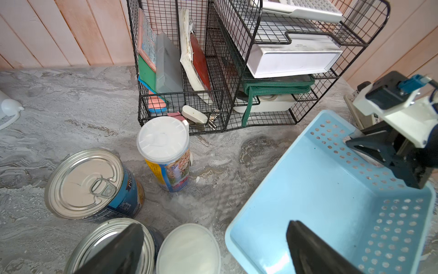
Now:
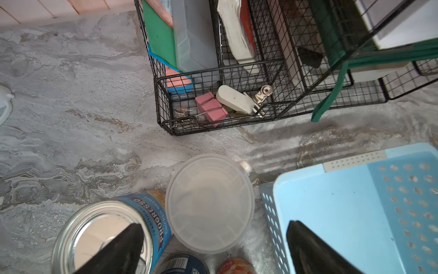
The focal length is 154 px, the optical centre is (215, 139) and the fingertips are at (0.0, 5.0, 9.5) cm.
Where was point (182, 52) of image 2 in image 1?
[159, 82]
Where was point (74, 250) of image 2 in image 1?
[65, 180]
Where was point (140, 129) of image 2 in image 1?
[123, 134]
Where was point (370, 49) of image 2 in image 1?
[250, 77]
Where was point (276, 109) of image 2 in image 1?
[223, 124]
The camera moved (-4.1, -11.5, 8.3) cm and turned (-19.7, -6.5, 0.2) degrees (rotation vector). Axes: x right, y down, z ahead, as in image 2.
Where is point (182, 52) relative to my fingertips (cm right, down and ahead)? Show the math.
Match in image 1: (159, 82)
Lens distortion: small
Without the rotation = (159, 82) rotated by (19.7, 6.5, -0.2) degrees = (168, 14)
Shift in y = 14 - 52 = -38 px
Pixels from centre = 14 - 139 = -125 px
Depth = (focal length * move down - pixels from centre * move ahead) / shift = (154 * (-11.5) - (-125) * 8.3) / (-38) = (-1771 - (-1037.5)) / (-38) = -733.5 / (-38) = 19.3 cm
Right of the camera ≈ -4.1 cm
Down from the camera ≈ -10.4 cm
Offset = (right, down, depth) - fingertips = (-4.1, -10.4, 19.3) - (0.0, 5.0, 9.5) = (-4.1, -15.4, 9.8) cm
Between the fingers? no
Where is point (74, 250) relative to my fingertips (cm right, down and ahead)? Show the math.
Match in image 1: (65, 180)
Lens distortion: small
Without the rotation = (65, 180) rotated by (19.7, 6.5, -0.2) degrees = (99, 125)
Shift in y = 125 - 250 = -125 px
Pixels from centre = 125 - 139 = -14 px
Depth = (focal length * move down - pixels from centre * move ahead) / shift = (154 * (-11.5) - (-14) * 8.3) / (-125) = (-1771 - (-116.2)) / (-125) = -1654.8 / (-125) = 13.2 cm
Right of the camera ≈ -12.1 cm
Down from the camera ≈ 8.9 cm
Offset = (right, down, depth) - fingertips = (-12.1, 8.9, 13.2) - (0.0, 5.0, 9.5) = (-12.1, 3.9, 3.7) cm
Between the fingers? no
